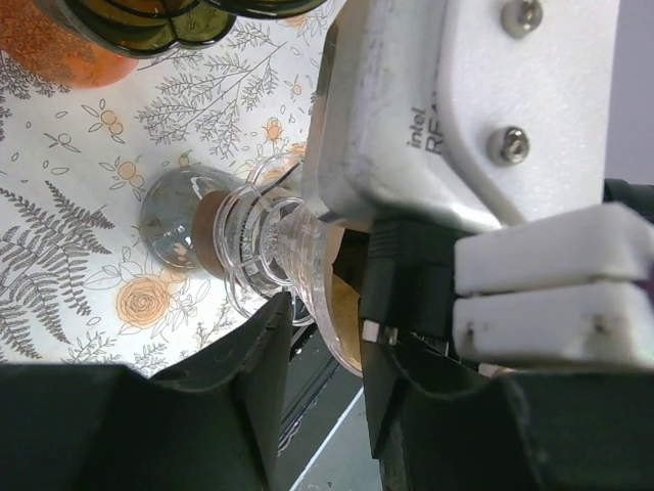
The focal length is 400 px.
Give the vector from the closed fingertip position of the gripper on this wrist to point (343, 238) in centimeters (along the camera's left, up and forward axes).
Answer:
(-0.8, 2.4, 1.5)

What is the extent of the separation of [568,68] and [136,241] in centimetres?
29.7

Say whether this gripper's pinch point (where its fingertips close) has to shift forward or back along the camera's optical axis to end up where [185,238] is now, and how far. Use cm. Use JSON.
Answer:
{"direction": "forward", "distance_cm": 17.1}

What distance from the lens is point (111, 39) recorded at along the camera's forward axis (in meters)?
0.150

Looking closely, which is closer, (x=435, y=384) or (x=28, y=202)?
(x=435, y=384)

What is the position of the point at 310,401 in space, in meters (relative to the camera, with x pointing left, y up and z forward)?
(0.020, -0.168, 0.439)

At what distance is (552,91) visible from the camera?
0.058 m

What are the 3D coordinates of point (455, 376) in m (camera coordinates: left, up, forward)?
(-0.023, -0.023, 0.073)

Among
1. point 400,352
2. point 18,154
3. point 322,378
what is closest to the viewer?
point 400,352

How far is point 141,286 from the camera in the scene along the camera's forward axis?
0.302 metres

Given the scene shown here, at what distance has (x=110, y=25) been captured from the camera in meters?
0.150

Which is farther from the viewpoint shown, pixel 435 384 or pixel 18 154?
pixel 18 154

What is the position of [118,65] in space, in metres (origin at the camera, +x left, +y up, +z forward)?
(0.143, 0.125, 0.268)

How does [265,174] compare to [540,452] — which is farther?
[265,174]

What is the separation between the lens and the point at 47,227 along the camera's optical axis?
0.840ft

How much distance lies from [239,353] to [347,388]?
0.420 m

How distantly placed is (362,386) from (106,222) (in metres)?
0.351

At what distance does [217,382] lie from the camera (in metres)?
0.067

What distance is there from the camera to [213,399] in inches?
2.04

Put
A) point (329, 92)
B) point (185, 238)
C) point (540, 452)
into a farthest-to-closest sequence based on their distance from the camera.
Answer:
1. point (185, 238)
2. point (329, 92)
3. point (540, 452)

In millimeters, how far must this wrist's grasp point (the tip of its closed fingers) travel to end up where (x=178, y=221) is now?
206

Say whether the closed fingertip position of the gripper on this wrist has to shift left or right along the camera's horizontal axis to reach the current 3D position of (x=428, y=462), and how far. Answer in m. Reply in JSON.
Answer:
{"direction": "right", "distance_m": 0.017}

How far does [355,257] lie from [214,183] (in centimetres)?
21.3

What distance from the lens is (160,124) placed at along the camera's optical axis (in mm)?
295

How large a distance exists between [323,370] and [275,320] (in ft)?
1.172

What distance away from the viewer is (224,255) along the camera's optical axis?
227 mm

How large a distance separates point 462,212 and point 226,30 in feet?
0.547
